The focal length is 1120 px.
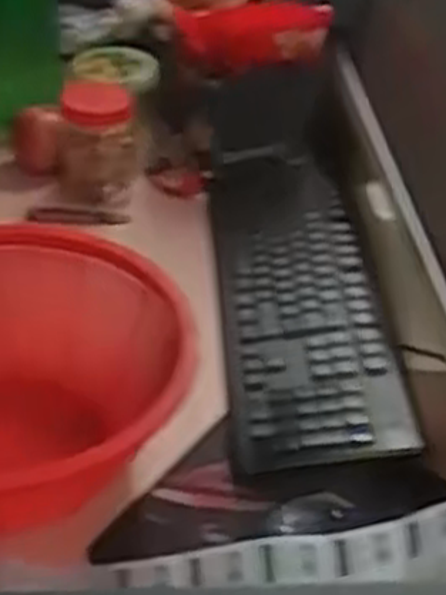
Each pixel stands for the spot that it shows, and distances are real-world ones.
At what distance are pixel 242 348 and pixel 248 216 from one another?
285mm

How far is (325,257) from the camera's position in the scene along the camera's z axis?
1052mm

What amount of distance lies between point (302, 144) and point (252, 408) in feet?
1.314

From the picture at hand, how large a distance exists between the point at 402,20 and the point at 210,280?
376 millimetres

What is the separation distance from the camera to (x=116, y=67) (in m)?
1.178

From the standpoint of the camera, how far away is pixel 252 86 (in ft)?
3.861

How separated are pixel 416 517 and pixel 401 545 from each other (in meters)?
0.022

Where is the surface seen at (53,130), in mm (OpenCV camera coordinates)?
(-170, -167, 1153)

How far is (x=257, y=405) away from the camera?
2.961ft

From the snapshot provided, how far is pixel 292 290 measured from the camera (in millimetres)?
1023

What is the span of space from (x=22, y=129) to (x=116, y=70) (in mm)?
115

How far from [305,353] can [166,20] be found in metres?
0.474

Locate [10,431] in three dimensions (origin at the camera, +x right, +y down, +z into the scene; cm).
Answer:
(-18.5, 11.7, 98.0)

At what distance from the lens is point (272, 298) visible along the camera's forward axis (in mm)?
1016

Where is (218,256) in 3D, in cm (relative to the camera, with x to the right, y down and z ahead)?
(-0.4, -4.4, 120.6)

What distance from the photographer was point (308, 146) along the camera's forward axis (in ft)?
3.980

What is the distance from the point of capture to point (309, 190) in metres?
1.226

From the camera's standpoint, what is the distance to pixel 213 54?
1.151 meters
